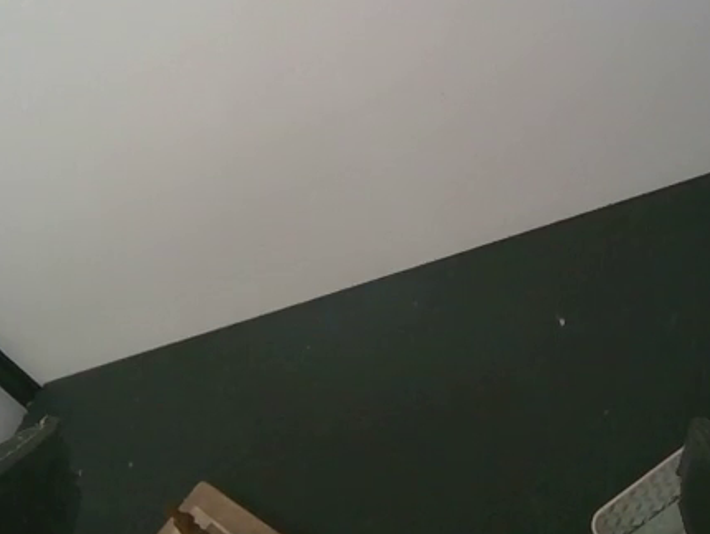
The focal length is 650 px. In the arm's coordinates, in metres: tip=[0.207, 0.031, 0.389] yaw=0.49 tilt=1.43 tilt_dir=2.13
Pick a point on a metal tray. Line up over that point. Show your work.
Metal tray: at (638, 529)
Going straight down, the gripper lands: below the image
Gap right in the image ≈ 0.018 m
Gap up in the image ≈ 0.181 m
Image right, in the arm's axes = (cos(yaw), sin(yaw)) = (cos(0.49), sin(0.49)) = (0.882, 0.471)
Image up, in the arm's axes = (-sin(yaw), cos(yaw)) = (-0.471, 0.882)
Move = gap right × image right + gap up × image up = 0.018 × (0.882, 0.471) + 0.181 × (-0.471, 0.882) = (-0.069, 0.168) m
Target = tip + move = (0.207, 0.031) + (-0.069, 0.168) = (0.138, 0.199) m
Length of the move = √((-0.069)² + 0.168²) = 0.182 m
Lined up before moving (within 0.02 m)? 0.182 ≥ 0.02, so no
